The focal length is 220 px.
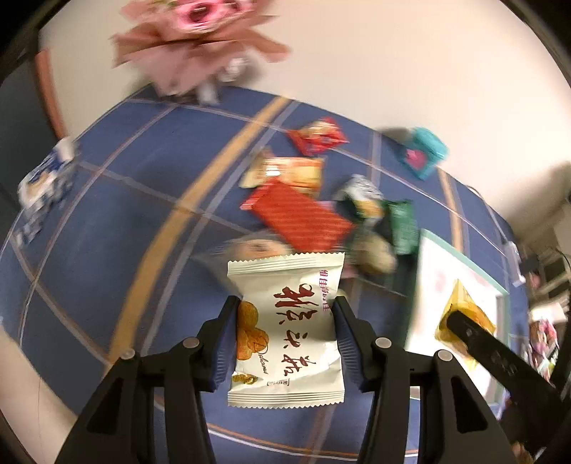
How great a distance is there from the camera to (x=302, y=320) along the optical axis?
0.11m

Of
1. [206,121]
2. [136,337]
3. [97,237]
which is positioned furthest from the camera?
[206,121]

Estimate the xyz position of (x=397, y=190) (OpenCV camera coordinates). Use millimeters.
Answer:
(203, -98, 348)

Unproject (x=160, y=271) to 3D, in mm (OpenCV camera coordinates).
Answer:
(-136, 28, 211)

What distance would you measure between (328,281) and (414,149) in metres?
0.40

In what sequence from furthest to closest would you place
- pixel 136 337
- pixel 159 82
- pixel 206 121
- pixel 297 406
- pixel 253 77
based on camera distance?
pixel 253 77 > pixel 206 121 > pixel 159 82 > pixel 136 337 > pixel 297 406

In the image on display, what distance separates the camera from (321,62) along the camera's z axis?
34.9 cm

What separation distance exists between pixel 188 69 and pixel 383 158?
0.41 m

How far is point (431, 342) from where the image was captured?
9.02 inches

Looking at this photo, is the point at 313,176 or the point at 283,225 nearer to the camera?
the point at 283,225

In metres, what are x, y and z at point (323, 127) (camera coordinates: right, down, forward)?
(0.064, -0.192, 0.319)

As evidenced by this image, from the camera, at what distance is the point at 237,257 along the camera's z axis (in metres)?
0.19

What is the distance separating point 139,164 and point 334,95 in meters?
0.42

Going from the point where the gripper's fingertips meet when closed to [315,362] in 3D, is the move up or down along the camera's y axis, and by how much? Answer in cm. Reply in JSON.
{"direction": "down", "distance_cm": 2.9}

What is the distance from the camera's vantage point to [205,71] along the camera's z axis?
252 mm

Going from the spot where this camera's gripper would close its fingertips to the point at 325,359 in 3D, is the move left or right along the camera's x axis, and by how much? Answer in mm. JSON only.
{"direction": "right", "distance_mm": 23}

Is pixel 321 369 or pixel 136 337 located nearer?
pixel 321 369

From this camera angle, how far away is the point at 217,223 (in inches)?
9.90

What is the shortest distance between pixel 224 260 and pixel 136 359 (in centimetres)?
13.3

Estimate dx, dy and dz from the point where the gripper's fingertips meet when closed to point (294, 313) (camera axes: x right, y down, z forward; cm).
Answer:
(0.5, 0.0, -2.3)

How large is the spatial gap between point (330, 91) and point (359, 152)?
6.86 inches

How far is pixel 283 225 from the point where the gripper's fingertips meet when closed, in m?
0.12

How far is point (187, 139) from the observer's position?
311 mm

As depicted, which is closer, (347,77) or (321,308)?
(321,308)

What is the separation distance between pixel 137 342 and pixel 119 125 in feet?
1.39

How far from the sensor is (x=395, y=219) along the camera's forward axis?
26.2cm

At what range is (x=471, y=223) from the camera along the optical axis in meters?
0.38
